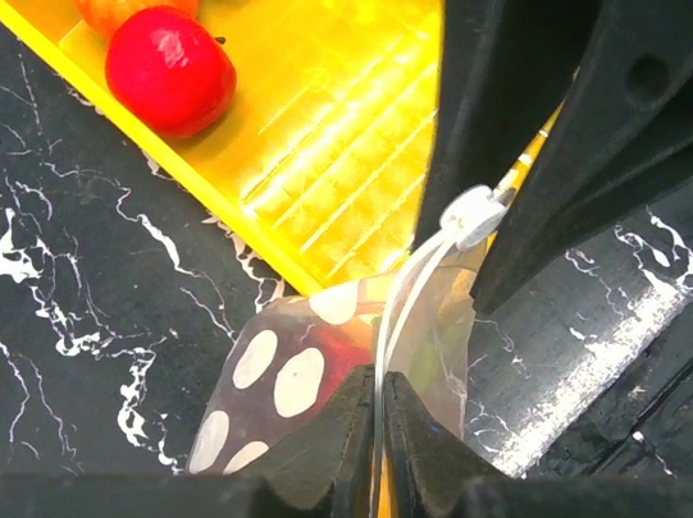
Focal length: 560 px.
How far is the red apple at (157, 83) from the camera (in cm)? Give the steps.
Actual size ≈ 6.8 cm
Opposite edges: (130, 111), (207, 34)
Size in the image = √((207 - 130)² + (111 - 34)²) = 109 px
Distance from the camera = focal length · actual size / size in the image = 560 · 6.8 / 109 = 34.9 cm
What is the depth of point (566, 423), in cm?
36.6
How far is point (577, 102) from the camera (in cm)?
11.4
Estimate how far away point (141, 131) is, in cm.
33.8
